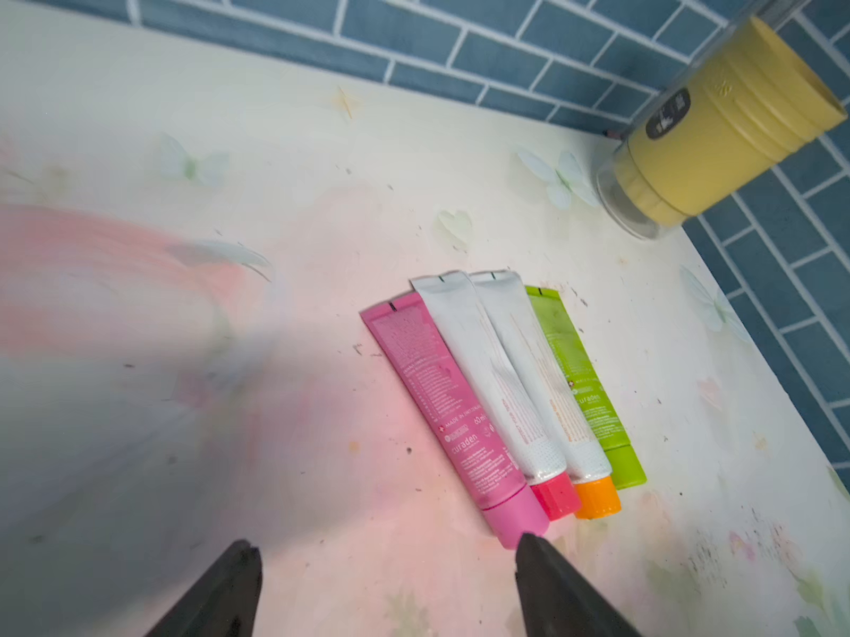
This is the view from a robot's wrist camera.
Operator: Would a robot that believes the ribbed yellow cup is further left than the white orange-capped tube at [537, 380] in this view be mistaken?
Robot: yes
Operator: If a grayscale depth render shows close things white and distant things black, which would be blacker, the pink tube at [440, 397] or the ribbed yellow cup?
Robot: the ribbed yellow cup
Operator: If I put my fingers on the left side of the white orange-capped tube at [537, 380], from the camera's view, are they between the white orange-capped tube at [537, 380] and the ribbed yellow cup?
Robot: no
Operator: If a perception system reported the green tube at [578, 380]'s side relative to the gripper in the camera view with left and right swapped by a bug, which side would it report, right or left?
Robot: left
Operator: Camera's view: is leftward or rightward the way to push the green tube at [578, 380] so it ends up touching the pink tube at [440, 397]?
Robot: leftward
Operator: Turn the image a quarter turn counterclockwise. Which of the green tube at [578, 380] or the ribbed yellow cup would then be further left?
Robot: the ribbed yellow cup
